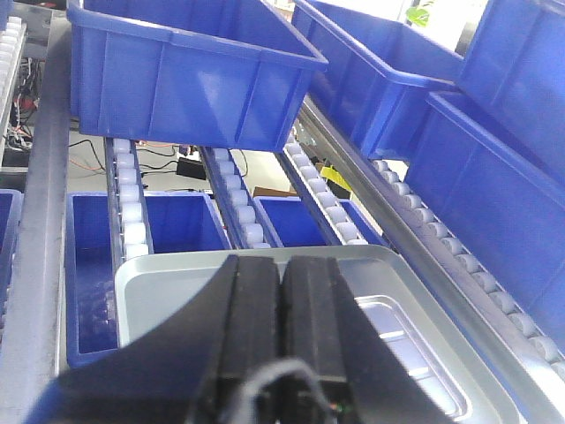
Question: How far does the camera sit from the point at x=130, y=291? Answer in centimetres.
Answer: 40.6 cm

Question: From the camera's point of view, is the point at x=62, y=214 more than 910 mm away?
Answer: no

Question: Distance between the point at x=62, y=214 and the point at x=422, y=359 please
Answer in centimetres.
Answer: 39.2 cm

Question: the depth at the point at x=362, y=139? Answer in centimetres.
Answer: 75.7 cm

